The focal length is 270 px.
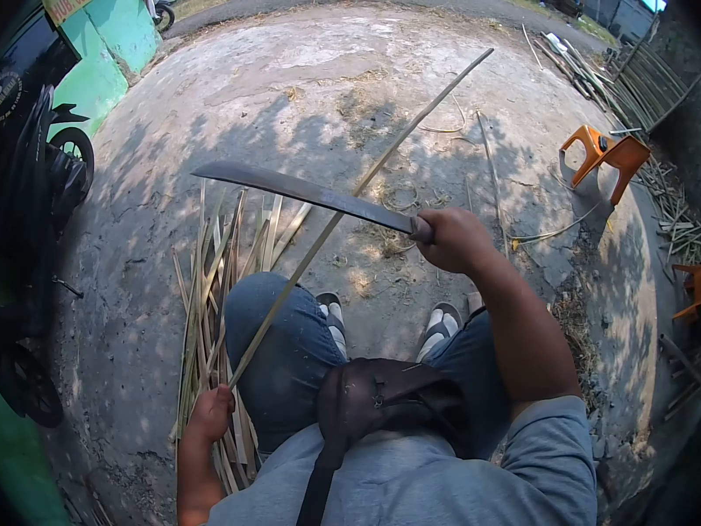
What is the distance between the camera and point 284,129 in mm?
1015

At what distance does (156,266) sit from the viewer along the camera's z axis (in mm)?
789

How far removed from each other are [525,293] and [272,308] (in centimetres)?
33.3

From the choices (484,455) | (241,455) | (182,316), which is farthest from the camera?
(182,316)

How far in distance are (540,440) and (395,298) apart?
0.603 metres

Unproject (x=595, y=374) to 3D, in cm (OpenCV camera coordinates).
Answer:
(98.1, 44.3, 66.9)

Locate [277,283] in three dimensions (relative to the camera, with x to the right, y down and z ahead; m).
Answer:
(-0.109, 0.031, 0.392)

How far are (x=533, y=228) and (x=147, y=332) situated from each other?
143.9 cm

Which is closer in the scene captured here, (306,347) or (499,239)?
(306,347)

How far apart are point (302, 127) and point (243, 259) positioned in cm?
60.6

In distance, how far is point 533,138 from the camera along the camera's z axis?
999 millimetres

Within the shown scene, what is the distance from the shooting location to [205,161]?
0.951 m

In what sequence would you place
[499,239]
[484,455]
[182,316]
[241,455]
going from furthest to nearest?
[499,239] > [182,316] > [241,455] > [484,455]

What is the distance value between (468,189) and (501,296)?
2.324 ft

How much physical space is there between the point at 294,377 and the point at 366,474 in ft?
0.573

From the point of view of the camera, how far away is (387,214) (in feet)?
1.138

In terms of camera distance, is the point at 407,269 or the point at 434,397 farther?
the point at 407,269

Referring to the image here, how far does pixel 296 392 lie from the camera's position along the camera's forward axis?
0.361 meters

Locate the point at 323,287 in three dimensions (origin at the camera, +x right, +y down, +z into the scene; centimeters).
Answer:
(-7.9, 7.3, 79.2)

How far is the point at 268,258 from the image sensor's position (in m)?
0.797

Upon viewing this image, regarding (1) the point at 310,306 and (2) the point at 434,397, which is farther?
(1) the point at 310,306

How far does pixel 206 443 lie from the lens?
0.995 feet

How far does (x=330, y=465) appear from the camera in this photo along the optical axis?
0.671 feet
